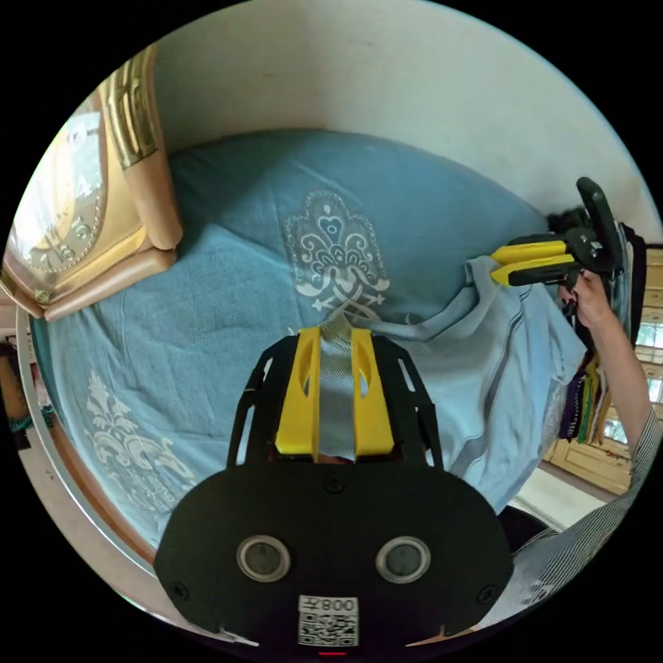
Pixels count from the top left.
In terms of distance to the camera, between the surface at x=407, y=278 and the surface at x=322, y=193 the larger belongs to the surface at x=407, y=278.
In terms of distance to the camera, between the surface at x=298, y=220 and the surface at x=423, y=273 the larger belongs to the surface at x=423, y=273.
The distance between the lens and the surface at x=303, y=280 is 7.2 in.
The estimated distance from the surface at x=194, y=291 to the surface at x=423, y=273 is 10.0 in.
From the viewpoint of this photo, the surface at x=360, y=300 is 7.8 in away.
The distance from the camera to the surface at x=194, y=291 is 6.3 in.
